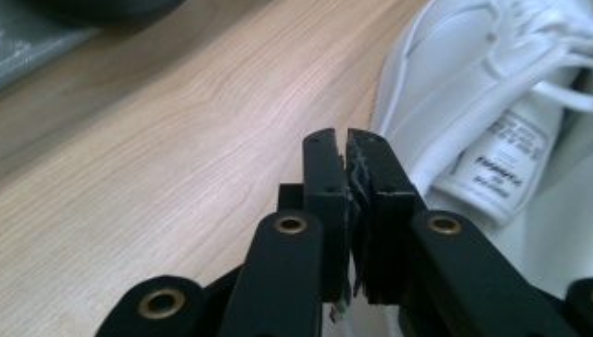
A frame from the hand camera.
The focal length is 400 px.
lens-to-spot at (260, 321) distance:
54 millimeters
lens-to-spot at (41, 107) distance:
185 millimeters
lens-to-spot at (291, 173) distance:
201 millimeters
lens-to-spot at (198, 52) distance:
217 millimeters
